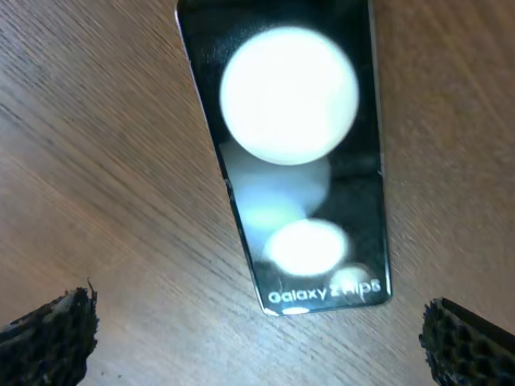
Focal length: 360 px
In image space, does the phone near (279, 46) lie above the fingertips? yes
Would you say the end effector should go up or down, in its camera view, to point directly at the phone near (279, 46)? up
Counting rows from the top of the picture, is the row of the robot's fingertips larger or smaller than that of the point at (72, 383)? smaller
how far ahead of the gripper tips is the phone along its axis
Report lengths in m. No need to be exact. approximately 0.07 meters
